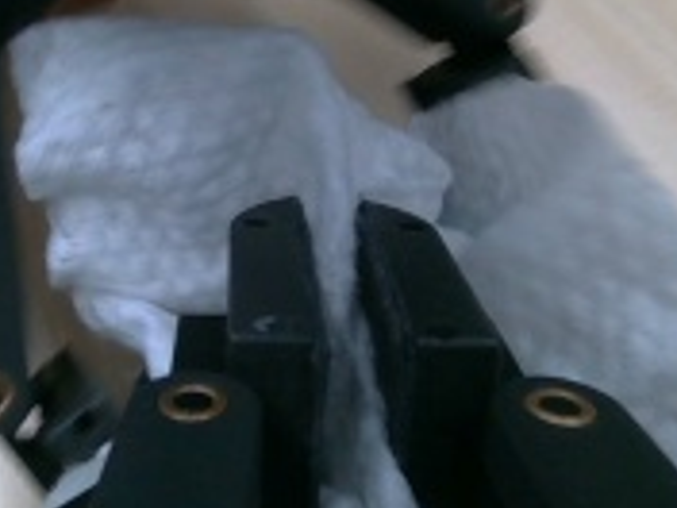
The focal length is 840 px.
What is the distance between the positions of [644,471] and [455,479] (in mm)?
19

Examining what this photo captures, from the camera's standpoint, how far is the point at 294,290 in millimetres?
79

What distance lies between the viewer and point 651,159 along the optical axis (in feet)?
0.548

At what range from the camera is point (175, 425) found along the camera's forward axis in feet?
0.213

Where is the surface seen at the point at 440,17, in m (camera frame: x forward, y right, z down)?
(0.121, 0.014, -0.034)

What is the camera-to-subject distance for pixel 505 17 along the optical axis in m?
0.121

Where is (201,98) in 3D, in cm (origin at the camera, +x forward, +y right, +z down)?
(9.8, -1.6, -1.9)

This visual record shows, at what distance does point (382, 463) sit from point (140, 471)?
0.030 m

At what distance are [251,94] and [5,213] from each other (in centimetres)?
3.2

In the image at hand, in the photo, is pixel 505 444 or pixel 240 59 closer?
pixel 505 444

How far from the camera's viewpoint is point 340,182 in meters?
0.099

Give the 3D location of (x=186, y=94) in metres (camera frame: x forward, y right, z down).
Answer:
(0.097, -0.018, -0.019)

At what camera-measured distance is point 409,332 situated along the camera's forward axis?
7.5cm

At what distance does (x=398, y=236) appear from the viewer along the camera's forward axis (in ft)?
0.300

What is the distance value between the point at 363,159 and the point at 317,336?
1.47 inches

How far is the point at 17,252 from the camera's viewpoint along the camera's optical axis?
3.62 inches

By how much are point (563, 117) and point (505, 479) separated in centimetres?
6.0

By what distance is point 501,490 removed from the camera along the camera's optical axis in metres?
0.066

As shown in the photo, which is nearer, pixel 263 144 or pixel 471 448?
pixel 471 448
